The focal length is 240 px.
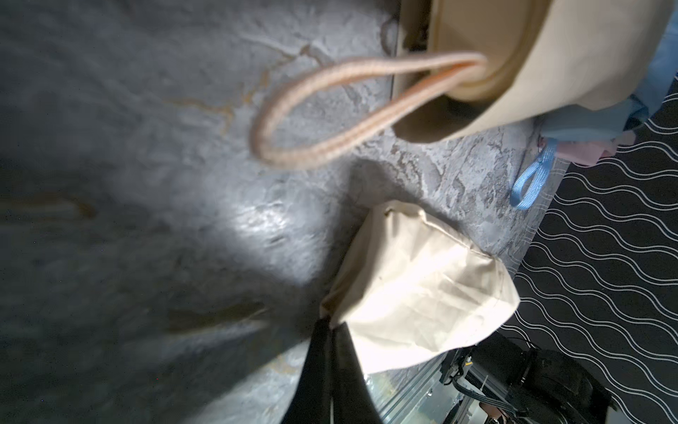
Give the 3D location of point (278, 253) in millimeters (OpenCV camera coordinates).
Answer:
(-17, 15, 72)

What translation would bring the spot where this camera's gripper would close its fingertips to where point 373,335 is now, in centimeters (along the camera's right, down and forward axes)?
(1.7, 0.3, 0.4)

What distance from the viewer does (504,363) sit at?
1.144ft

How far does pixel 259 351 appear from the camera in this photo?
0.08 metres

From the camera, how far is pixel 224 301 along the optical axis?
66 millimetres

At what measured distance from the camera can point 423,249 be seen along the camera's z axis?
0.10 meters

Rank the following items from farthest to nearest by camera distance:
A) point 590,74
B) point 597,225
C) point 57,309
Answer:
point 597,225 > point 590,74 > point 57,309

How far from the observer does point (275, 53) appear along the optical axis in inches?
2.01

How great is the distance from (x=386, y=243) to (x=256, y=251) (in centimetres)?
4.6

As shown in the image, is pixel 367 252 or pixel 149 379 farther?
pixel 367 252

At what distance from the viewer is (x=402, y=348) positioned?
10.9 centimetres

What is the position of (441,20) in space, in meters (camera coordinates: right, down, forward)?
(0.027, -0.042, 0.059)

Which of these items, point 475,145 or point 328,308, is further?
point 475,145

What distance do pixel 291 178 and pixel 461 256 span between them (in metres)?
0.10

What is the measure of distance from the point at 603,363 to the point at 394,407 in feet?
1.88

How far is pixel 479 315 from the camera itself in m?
0.13

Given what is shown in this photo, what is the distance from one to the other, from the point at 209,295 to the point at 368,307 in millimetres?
57

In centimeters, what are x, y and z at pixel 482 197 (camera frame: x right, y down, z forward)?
(11.5, -0.3, 18.3)

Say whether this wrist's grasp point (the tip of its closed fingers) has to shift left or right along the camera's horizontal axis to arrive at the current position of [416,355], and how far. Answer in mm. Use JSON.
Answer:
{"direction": "right", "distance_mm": 40}

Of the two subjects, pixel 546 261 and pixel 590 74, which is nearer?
pixel 590 74

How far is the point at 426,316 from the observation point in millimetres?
113

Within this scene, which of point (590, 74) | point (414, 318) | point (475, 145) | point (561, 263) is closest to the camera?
point (590, 74)

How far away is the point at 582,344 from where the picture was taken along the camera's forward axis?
1.697 ft

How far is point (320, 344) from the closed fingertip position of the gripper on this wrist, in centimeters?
1.9

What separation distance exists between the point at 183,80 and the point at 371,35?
49 mm

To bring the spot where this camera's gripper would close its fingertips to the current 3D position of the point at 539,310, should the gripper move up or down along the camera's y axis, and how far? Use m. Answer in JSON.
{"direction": "down", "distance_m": 0.199}
